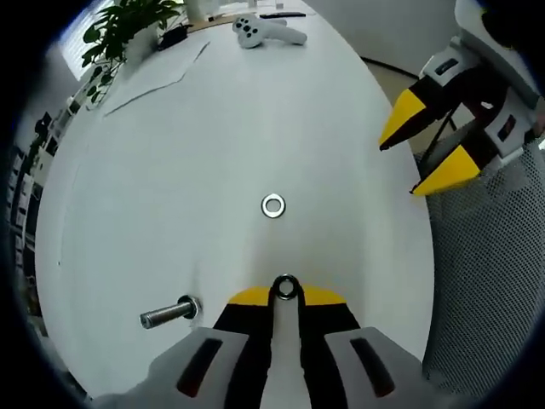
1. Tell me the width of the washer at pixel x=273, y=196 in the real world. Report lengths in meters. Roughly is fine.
0.02 meters
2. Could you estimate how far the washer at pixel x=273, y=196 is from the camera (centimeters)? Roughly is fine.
15 centimeters
